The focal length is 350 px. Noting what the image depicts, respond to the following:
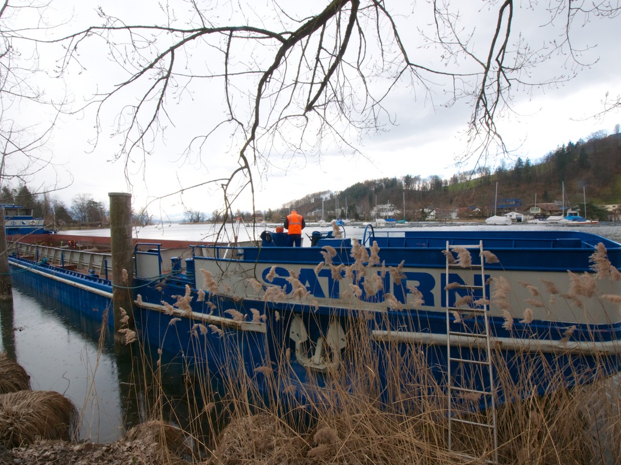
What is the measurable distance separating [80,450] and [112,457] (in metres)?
0.37

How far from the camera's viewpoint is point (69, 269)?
1272cm

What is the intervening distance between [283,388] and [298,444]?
4.18 feet

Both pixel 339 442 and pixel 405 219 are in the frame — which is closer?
pixel 339 442

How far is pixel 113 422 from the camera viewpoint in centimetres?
530

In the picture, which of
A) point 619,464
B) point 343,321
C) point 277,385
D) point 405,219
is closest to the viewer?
point 619,464

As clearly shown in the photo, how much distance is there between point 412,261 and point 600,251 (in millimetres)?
1981

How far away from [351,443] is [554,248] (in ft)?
9.30

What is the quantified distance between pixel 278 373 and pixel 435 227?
38409 mm

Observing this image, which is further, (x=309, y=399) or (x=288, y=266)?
(x=288, y=266)

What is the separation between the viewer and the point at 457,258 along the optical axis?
14.1ft

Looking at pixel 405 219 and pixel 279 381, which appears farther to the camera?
pixel 405 219

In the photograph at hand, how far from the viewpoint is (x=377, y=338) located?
320cm

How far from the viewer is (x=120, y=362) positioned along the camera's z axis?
766 cm

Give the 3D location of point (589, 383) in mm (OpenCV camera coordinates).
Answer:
(2406, 1303, 3135)

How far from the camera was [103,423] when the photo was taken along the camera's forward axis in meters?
5.17

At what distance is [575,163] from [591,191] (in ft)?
34.3

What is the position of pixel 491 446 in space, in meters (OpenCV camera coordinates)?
(1.25, 1.49, 2.49)

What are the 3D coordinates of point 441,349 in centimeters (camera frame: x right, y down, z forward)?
(156, 139, 424)

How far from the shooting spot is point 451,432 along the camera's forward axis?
2.59 meters

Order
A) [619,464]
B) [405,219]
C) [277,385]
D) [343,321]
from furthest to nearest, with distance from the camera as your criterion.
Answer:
[405,219], [343,321], [277,385], [619,464]

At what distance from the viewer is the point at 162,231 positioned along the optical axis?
3583 millimetres

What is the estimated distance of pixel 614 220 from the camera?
156 ft
